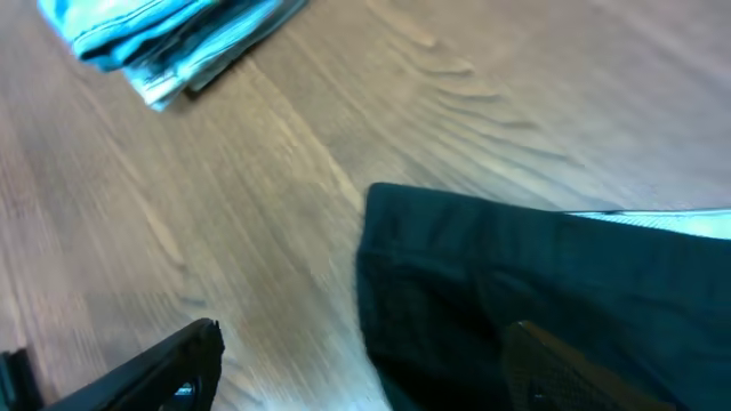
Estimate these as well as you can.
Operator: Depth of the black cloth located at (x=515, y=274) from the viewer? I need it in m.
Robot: 0.229
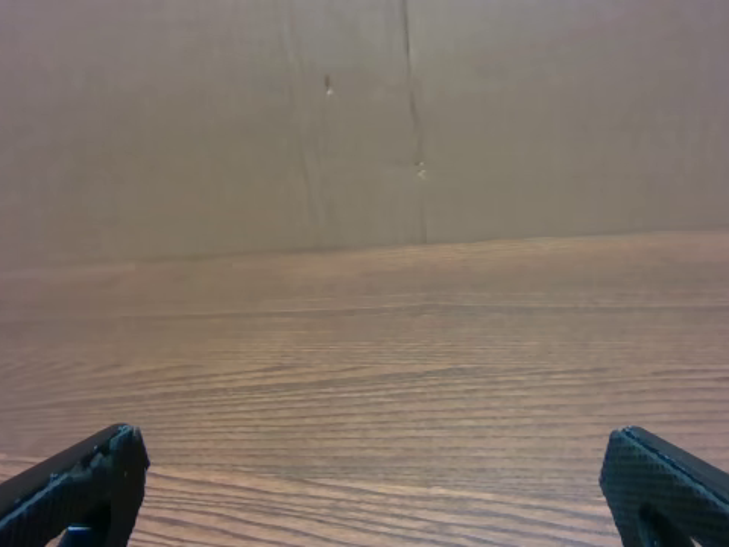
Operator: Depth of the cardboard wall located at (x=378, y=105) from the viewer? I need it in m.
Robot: 0.579
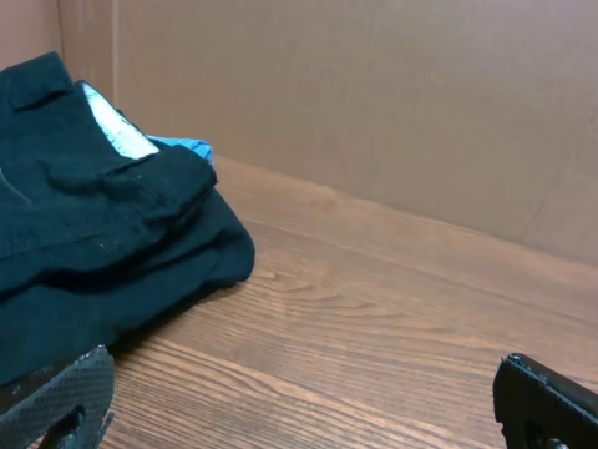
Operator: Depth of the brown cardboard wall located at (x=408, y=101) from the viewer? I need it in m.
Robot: 0.547
